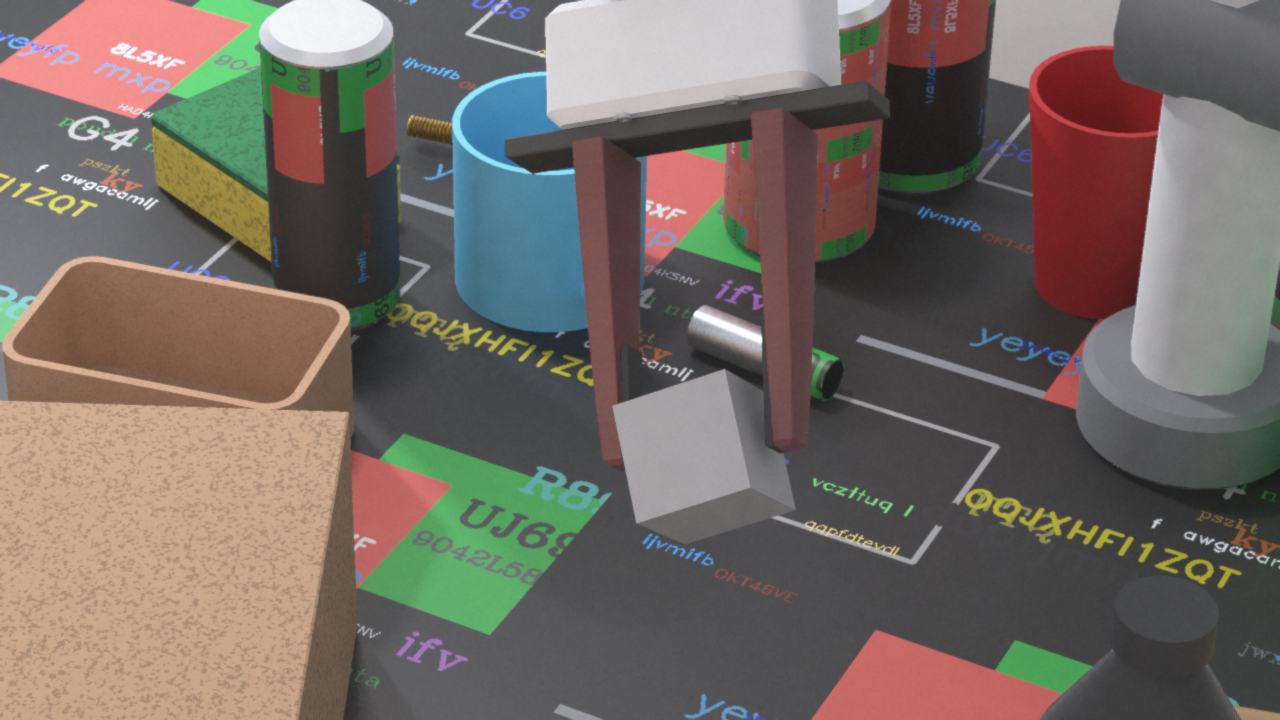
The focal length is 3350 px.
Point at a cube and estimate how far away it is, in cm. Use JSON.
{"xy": [701, 458], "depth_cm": 92.7}
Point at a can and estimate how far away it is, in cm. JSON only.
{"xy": [332, 154], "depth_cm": 133.0}
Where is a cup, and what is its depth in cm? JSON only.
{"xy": [1090, 180], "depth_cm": 135.7}
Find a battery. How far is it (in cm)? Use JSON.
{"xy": [746, 348], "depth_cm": 135.7}
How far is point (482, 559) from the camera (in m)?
1.267
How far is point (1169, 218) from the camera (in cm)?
126.6
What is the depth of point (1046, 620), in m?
1.244
